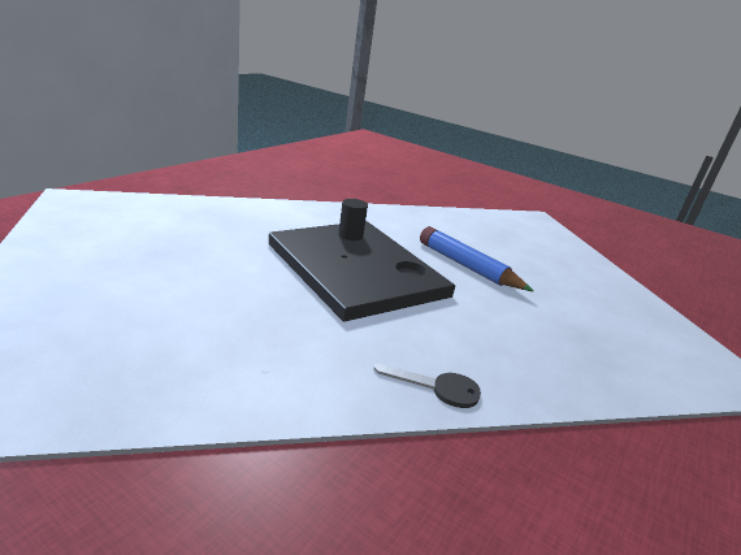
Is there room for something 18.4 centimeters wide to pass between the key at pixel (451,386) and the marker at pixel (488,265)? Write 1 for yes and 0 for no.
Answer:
0
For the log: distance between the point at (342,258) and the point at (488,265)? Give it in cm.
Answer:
10.1
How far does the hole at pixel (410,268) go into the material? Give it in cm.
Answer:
0.5
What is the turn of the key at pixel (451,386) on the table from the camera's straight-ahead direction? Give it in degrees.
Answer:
89
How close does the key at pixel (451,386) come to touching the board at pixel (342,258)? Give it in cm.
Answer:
4.2
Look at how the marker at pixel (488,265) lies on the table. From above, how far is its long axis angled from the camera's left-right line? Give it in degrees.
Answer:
48
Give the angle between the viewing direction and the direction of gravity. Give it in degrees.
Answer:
62
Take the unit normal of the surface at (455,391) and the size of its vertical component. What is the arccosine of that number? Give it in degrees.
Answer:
0
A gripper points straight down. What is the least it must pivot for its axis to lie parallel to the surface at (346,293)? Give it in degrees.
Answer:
90
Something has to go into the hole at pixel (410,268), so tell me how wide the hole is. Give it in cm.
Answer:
2.1
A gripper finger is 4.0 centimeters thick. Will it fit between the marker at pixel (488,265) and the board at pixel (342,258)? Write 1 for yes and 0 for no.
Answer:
0
